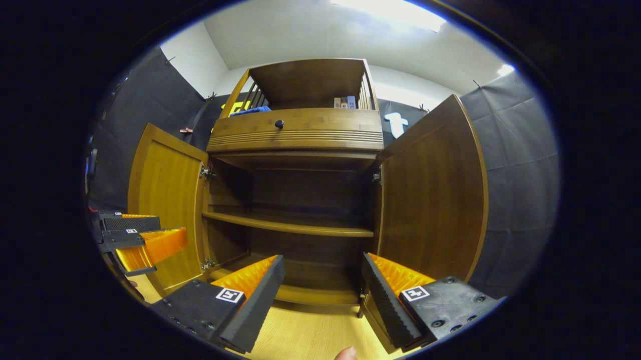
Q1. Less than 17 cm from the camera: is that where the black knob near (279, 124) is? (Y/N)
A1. N

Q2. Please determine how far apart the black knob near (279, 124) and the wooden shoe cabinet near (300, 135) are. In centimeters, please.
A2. Approximately 7.4 cm

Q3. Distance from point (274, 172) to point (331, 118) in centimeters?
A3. Approximately 50.0 cm

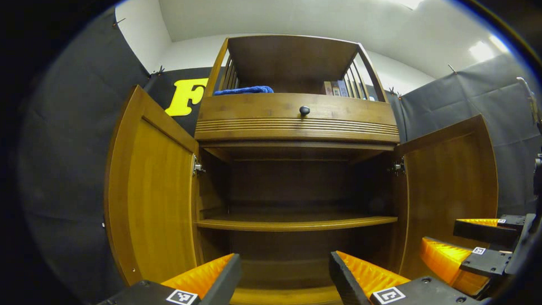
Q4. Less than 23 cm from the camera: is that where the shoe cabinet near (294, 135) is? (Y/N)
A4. N

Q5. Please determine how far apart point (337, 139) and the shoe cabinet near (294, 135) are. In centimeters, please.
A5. Approximately 11.2 cm

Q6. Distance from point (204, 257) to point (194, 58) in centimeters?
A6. Approximately 146.7 cm

